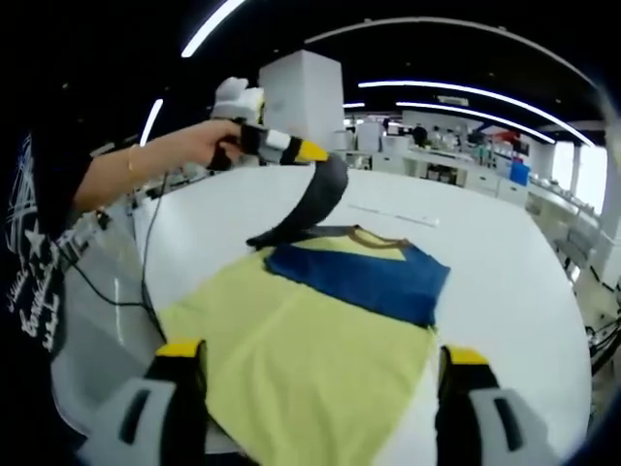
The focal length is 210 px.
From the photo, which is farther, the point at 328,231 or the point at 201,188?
the point at 201,188

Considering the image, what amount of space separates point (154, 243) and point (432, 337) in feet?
2.443

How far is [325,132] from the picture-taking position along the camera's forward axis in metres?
2.727

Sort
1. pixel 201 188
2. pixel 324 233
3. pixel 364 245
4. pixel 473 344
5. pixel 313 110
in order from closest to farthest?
pixel 473 344 < pixel 364 245 < pixel 324 233 < pixel 201 188 < pixel 313 110

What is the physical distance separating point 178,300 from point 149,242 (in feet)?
1.361

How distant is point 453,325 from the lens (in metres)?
0.218

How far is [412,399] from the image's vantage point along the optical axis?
0.149 metres

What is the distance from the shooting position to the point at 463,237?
1.366 feet

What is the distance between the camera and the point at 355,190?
2.496 ft

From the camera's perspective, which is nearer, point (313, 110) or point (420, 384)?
point (420, 384)

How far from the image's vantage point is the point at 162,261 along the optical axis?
15.79 inches

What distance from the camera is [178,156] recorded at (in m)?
0.200

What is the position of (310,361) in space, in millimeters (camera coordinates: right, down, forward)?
(-11, 121, 202)

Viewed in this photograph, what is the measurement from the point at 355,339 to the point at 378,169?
2.445m

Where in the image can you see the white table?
(505, 282)

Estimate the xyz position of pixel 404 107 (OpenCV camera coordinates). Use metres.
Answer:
(2.700, -4.620, 4.952)

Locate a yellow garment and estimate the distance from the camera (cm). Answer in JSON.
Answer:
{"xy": [301, 359], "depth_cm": 20.4}

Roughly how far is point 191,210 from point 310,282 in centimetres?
72.6

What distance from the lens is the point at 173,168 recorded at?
0.212 meters
